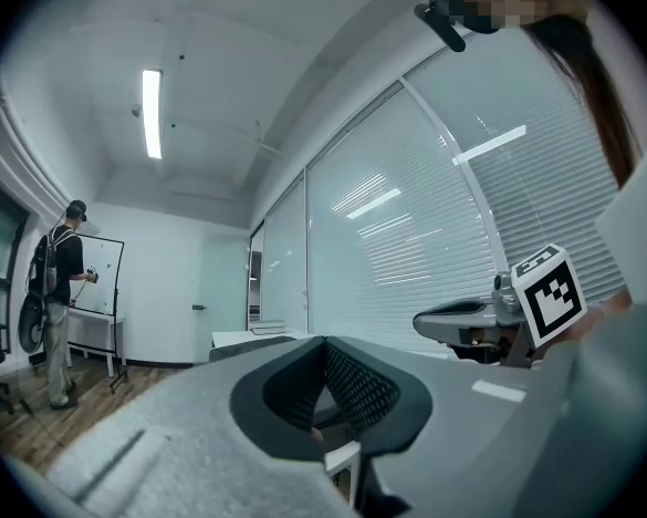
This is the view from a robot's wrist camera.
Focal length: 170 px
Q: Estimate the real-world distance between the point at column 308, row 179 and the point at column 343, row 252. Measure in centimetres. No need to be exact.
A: approx. 93 centimeters
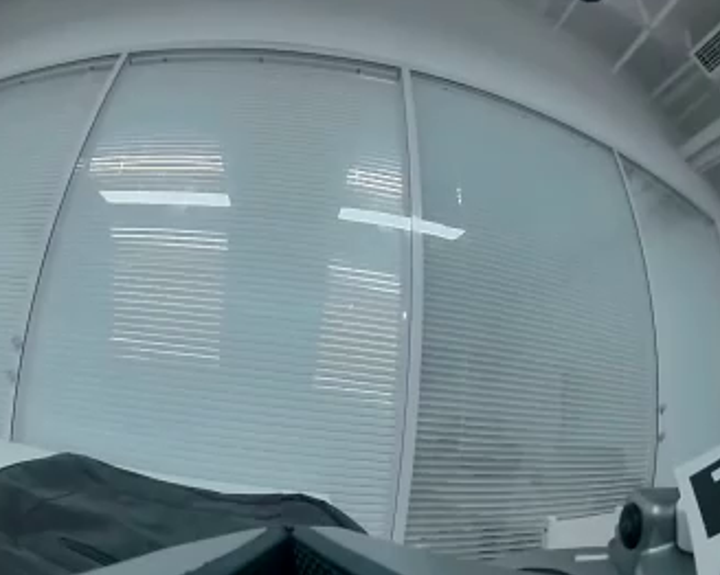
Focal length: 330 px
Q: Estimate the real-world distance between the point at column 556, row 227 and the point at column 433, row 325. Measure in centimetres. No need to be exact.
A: approx. 70 centimeters
